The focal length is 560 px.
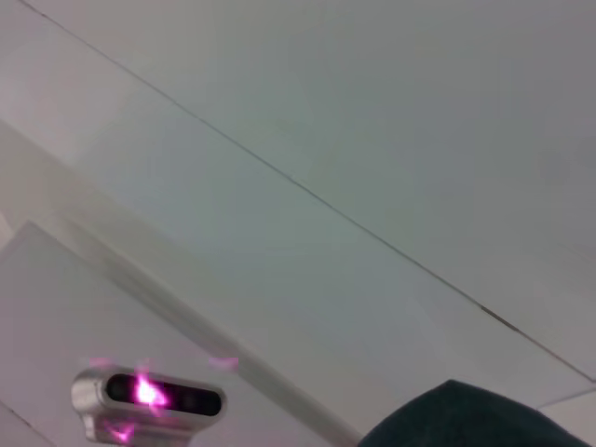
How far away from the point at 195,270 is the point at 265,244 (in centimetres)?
22.0

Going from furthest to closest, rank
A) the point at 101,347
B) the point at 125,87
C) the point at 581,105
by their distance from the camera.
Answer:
the point at 101,347 → the point at 125,87 → the point at 581,105

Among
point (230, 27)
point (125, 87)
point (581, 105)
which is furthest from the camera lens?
point (125, 87)

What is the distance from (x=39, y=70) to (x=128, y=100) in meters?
0.167

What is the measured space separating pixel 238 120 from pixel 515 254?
0.948ft

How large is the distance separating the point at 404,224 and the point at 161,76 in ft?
0.966

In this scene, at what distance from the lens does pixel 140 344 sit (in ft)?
3.891

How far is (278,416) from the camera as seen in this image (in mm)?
1066

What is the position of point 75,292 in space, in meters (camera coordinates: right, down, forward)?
(-0.494, 0.147, 1.229)

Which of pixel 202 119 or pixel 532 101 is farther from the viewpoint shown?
pixel 202 119

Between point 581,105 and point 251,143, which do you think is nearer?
point 581,105

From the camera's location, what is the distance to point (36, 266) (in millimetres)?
1265

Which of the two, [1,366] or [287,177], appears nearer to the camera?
[287,177]

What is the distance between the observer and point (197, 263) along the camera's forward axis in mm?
867

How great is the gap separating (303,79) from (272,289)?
0.380 meters

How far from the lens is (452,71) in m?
0.387

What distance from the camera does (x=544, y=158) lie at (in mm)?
393

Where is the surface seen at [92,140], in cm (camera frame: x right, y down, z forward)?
(-30.0, -12.1, 80.7)

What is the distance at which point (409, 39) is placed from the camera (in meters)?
0.389

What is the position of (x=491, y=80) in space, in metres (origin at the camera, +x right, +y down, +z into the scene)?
(0.124, -0.096, 0.376)

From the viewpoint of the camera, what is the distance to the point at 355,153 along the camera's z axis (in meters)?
0.497

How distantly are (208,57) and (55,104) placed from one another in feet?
1.228

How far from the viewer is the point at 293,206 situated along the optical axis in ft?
2.019
